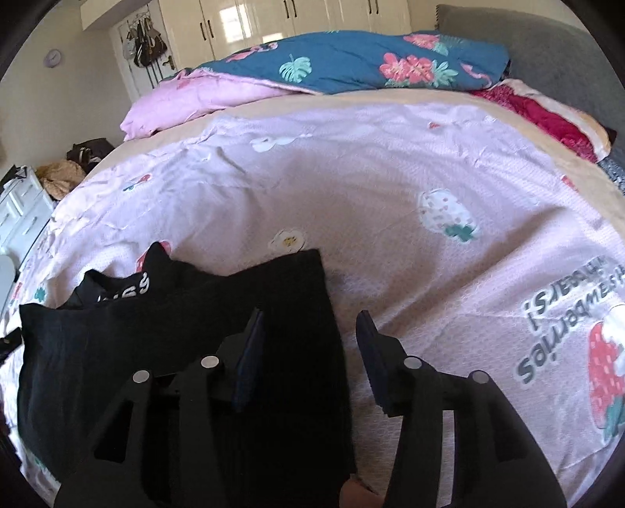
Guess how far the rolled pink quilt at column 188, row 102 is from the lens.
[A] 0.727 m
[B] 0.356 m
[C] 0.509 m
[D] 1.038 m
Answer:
A
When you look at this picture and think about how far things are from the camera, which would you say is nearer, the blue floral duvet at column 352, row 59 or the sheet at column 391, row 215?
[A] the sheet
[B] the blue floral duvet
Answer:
A
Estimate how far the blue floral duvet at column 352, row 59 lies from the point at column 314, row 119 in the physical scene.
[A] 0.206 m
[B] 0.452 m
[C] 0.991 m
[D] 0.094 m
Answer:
B
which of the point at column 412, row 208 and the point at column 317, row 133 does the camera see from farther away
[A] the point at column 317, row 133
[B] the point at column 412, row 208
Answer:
A
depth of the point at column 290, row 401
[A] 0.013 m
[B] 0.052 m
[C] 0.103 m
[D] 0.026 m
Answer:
C
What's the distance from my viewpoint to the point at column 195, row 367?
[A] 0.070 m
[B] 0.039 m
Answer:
A
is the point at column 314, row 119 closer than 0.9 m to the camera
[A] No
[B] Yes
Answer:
B
